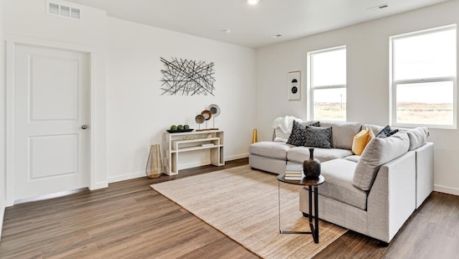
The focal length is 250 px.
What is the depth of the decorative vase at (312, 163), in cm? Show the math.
Edges: (311, 147), (312, 180)
Real size ≈ 28.1 cm
Apparent size = √((312 - 311)² + (180 - 147)²) = 33 px
Depth = focal length × real size / apparent size = 250 × 28.1 / 33 = 212.9 cm
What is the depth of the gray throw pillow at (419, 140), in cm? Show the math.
Edges: (416, 127), (416, 149)
Real size ≈ 25.4 cm
Apparent size = 149 - 127 = 22 px
Depth = focal length × real size / apparent size = 250 × 25.4 / 22 = 288.6 cm
